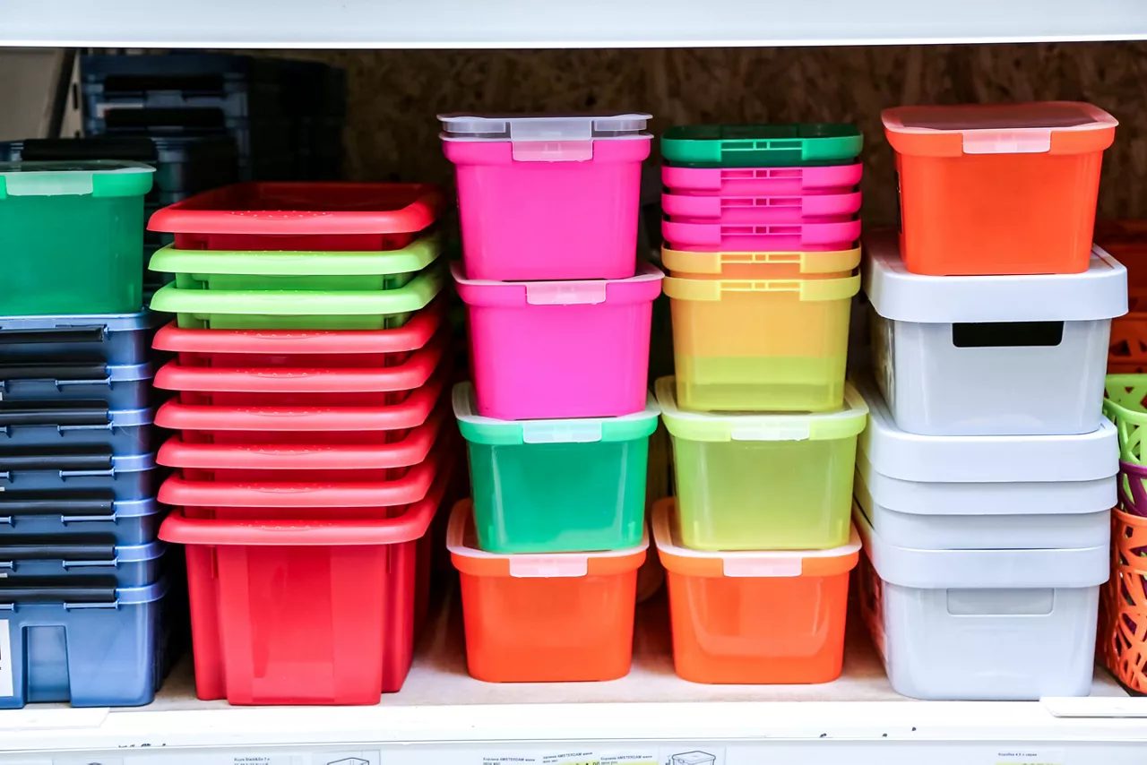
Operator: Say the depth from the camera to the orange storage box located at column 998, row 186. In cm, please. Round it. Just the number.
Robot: 176
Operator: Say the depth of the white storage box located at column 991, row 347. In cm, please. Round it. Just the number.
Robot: 182
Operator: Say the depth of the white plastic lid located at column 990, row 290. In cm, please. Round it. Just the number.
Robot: 176
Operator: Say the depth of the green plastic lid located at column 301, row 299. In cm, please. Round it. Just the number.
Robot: 176
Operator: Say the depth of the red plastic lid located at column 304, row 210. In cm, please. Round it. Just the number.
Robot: 200
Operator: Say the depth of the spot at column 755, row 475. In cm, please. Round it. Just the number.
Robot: 188
